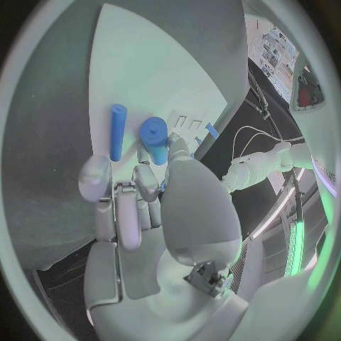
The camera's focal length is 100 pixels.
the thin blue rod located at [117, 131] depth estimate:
78 mm
